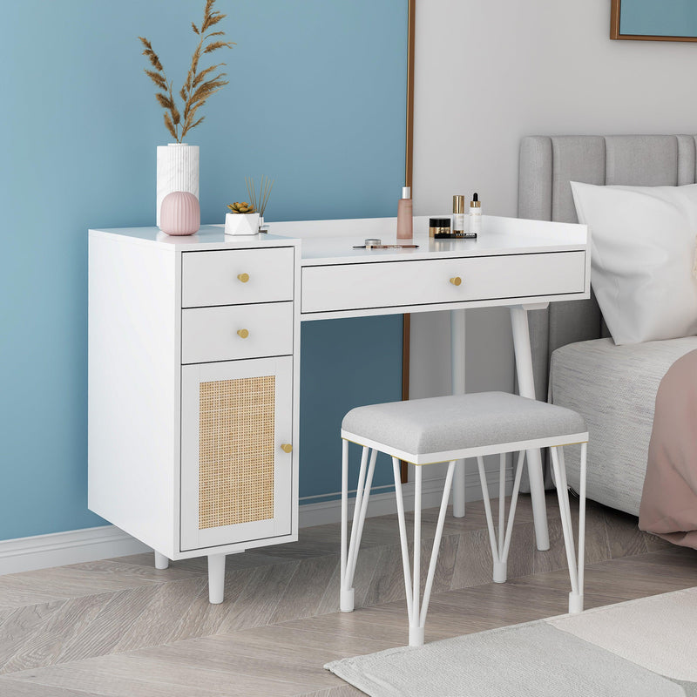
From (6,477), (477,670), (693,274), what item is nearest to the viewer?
(477,670)

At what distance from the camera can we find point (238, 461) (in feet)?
7.47

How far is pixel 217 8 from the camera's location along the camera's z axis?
2613 millimetres

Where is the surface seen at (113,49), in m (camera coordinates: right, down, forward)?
(-0.55, -0.70, 2.50)

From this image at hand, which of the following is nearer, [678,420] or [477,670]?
[477,670]

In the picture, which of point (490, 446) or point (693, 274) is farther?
point (693, 274)

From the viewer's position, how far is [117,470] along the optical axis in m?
2.43

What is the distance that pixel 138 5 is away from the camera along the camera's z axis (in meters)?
2.51

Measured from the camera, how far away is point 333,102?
9.23 ft

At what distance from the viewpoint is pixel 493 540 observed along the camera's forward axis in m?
2.51

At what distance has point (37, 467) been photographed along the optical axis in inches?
100

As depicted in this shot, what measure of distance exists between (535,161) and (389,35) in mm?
561

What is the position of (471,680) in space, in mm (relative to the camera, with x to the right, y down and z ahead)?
(231, 623, 1993)

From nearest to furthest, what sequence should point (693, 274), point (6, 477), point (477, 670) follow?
point (477, 670), point (6, 477), point (693, 274)

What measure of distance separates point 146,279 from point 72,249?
368mm

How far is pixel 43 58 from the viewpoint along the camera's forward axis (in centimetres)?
243

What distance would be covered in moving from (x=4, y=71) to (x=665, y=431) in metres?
1.78

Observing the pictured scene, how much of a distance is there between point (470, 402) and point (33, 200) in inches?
43.5

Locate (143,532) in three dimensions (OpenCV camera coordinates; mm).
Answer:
(-453, 407, 2350)

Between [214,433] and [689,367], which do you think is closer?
[214,433]

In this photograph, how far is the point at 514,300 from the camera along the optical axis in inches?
101

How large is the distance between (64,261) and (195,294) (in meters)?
0.52

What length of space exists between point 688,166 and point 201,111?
159cm
